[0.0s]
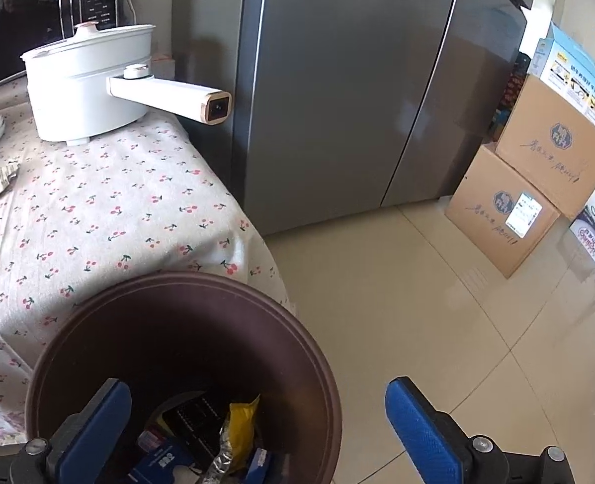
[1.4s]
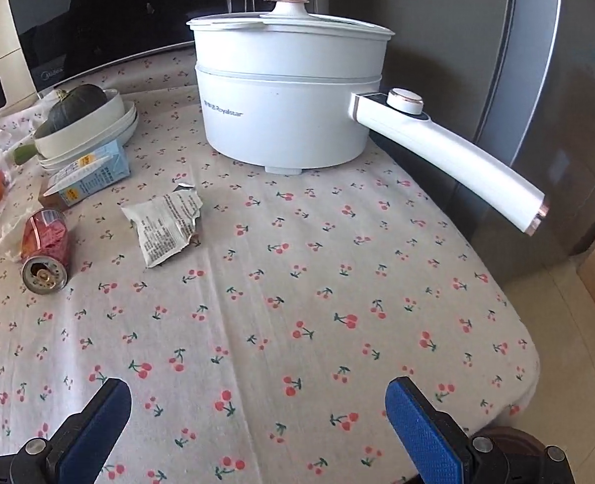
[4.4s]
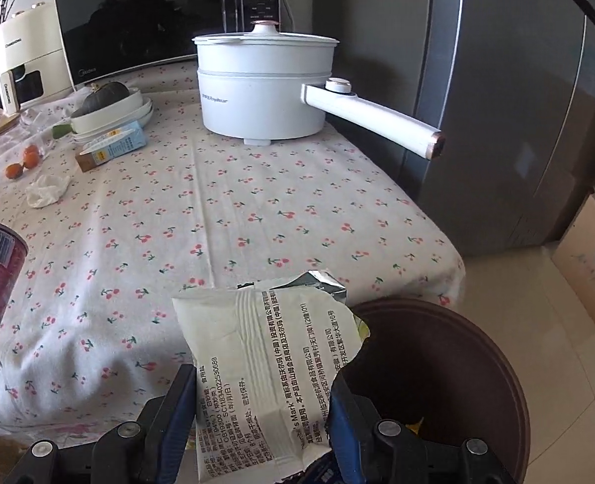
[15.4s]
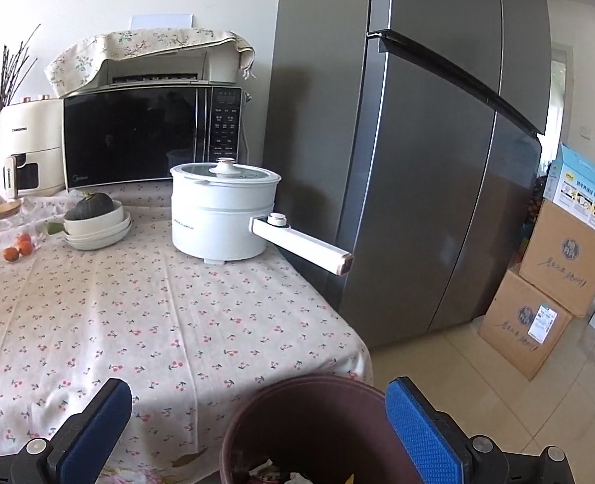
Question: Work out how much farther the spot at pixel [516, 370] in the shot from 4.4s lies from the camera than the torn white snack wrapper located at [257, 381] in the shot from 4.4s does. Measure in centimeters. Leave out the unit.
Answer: 42.6

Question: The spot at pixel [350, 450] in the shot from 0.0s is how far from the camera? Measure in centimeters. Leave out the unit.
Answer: 42.3

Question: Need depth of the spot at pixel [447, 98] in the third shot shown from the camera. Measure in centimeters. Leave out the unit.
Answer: 39.1

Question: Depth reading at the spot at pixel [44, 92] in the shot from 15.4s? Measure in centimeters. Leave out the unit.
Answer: 66.5

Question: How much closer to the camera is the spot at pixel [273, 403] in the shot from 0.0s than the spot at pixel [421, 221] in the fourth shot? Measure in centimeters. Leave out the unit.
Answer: 37.1

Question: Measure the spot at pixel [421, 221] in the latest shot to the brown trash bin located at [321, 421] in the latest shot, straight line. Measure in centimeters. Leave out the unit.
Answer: 49.2

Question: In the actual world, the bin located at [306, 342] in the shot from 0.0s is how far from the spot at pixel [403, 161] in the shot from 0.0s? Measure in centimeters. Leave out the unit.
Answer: 62.5

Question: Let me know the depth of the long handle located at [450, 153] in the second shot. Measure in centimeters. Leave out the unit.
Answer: 23.8

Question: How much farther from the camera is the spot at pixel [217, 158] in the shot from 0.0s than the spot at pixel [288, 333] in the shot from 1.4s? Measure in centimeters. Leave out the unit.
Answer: 39.8

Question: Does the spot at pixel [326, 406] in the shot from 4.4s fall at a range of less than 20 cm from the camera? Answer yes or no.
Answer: Yes

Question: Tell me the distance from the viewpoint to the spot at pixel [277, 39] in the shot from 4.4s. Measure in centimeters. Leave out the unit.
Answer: 34.6

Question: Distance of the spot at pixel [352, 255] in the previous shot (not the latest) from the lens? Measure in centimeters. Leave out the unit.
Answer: 28.4

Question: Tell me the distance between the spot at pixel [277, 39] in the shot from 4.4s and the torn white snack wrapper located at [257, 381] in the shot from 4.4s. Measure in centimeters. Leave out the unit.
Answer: 40.8

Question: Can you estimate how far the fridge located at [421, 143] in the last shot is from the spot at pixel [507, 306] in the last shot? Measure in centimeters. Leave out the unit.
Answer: 76.0

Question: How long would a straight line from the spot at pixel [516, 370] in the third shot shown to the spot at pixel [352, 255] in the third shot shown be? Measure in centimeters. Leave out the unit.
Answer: 57.4

